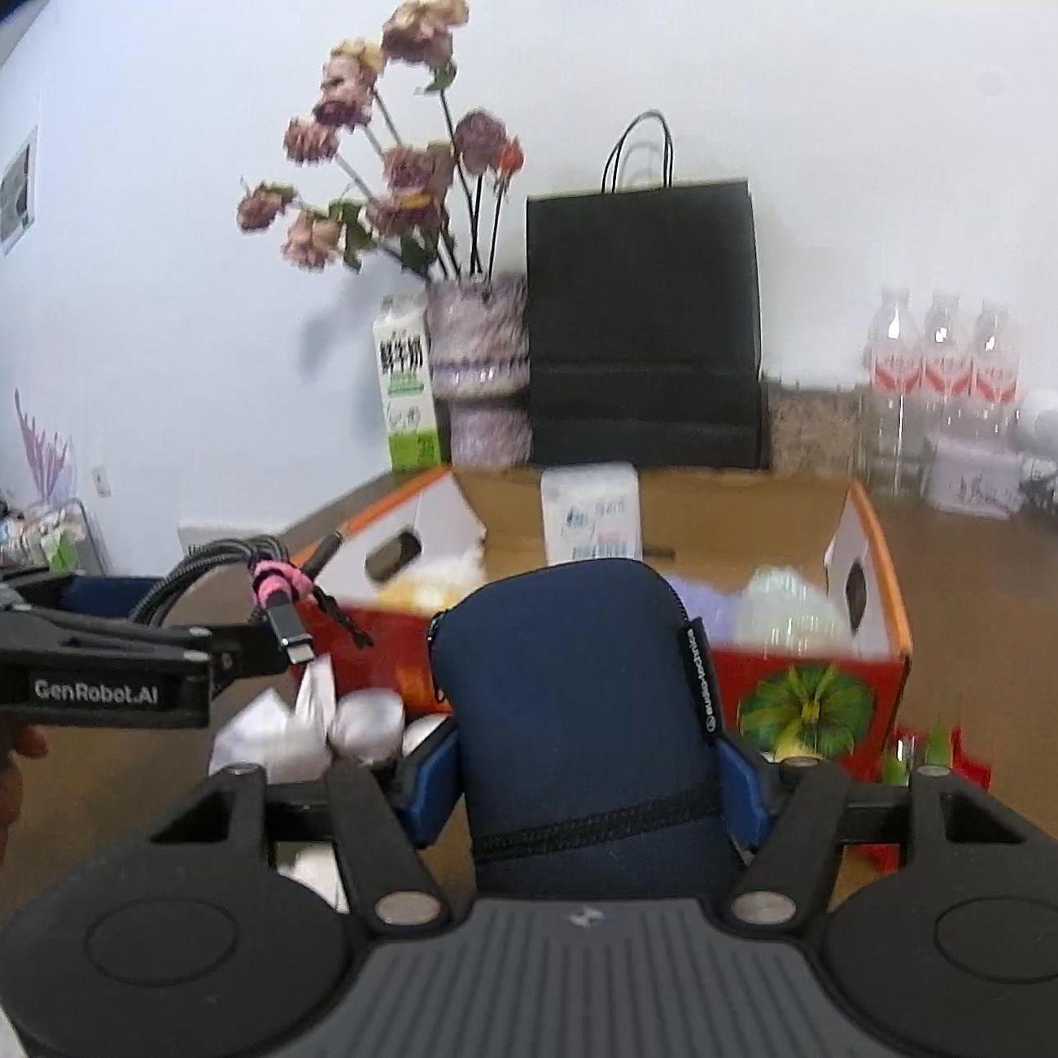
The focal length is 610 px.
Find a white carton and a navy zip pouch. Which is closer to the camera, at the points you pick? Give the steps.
White carton: at (589, 516), depth ≈ 39.6 cm
Navy zip pouch: at (579, 691), depth ≈ 13.1 cm
Depths: 13.1 < 39.6
Closer to the camera: navy zip pouch
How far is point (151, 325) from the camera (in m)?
0.97
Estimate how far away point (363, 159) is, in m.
0.69
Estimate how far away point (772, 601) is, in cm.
29.7
